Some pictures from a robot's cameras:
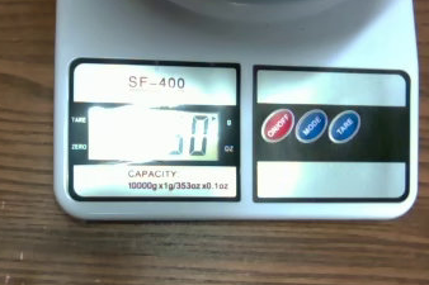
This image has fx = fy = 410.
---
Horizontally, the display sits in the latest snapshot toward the left.
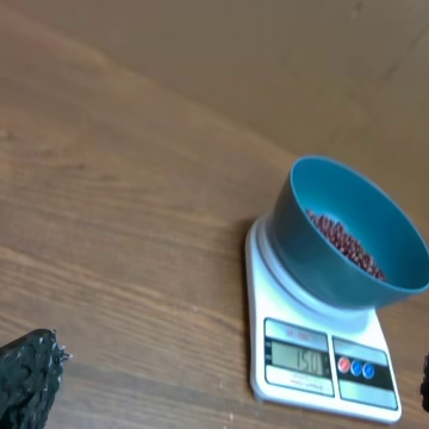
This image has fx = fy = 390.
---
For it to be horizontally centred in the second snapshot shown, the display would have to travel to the left.
